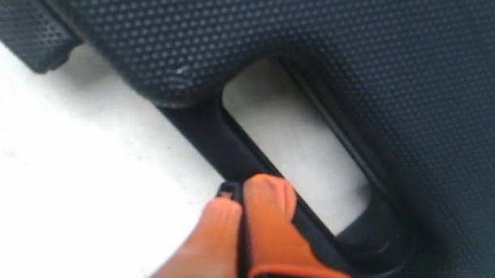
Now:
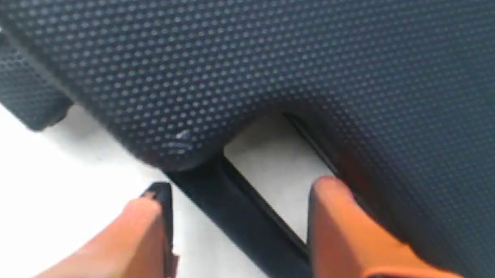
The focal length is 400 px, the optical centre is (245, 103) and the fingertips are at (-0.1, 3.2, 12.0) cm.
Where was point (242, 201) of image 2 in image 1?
[238, 147]
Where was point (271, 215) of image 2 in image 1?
[269, 166]
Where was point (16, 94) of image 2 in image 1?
[19, 35]
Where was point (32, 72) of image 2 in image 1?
[34, 12]
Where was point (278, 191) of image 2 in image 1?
[273, 146]
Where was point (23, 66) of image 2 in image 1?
[25, 6]
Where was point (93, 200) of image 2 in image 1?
[92, 147]
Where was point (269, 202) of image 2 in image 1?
[267, 155]
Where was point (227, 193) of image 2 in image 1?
[222, 135]
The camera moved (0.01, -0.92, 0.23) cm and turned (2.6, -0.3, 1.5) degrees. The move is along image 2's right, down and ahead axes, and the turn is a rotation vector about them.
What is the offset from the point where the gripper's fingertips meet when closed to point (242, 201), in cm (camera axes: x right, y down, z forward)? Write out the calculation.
In image 1: (238, 147)
Lens distortion: small
With the camera's turn undone = (238, 147) rotated by (-2.6, 0.3, -1.5) degrees = (241, 166)
Shift in y = 166 - 201 = -35 px
Pixels from centre = 166 - 103 = 63 px
Depth = (focal length * move down - pixels from centre * move ahead) / shift = (400 * (-0.92) - 63 * 0.23) / (-35) = (-368 - 14.49) / (-35) = -382.49 / (-35) = 10.9 cm
Right of the camera = (x - centre x) * depth / focal length = (242 - 245) * 10.9 / 400 = -0.1 cm
Down from the camera = (y - centre y) * depth / focal length = (201 - 103) * 10.9 / 400 = 2.7 cm
Offset = (right, down, depth) - fingertips = (-0.1, 2.7, 10.9) - (-0.1, 3.2, 12.0) = (0.0, -0.5, -1.1) cm
If I closed now, would that point be between the fingertips? yes
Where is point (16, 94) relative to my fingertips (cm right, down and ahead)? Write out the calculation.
In image 1: (19, 35)
Lens distortion: small
With the camera's turn undone = (19, 35) rotated by (-2.6, 0.3, -1.5) degrees = (22, 60)
Shift in y = 60 - 94 = -34 px
Pixels from centre = 60 - 103 = -43 px
Depth = (focal length * move down - pixels from centre * move ahead) / shift = (400 * (-0.92) - (-43) * 0.23) / (-34) = (-368 - (-9.89)) / (-34) = -358.11 / (-34) = 10.5 cm
Right of the camera = (x - centre x) * depth / focal length = (16 - 245) * 10.5 / 400 = -6.0 cm
Down from the camera = (y - centre y) * depth / focal length = (94 - 103) * 10.5 / 400 = -0.2 cm
Offset = (right, down, depth) - fingertips = (-6.0, -0.2, 10.5) - (-0.1, 3.2, 12.0) = (-5.9, -3.4, -1.5) cm
If I closed now, would that point be between the fingertips? no
